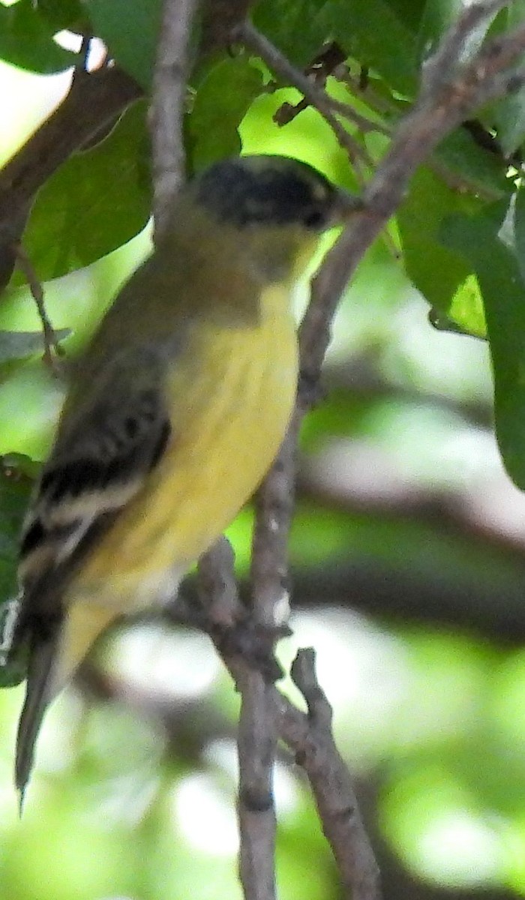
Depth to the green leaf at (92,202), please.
around 0.289 metres
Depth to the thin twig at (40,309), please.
around 0.278 metres
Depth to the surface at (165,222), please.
around 0.284 metres
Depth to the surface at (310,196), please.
around 0.272 metres
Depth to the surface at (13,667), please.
around 0.278 metres
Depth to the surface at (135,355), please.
around 0.274 metres
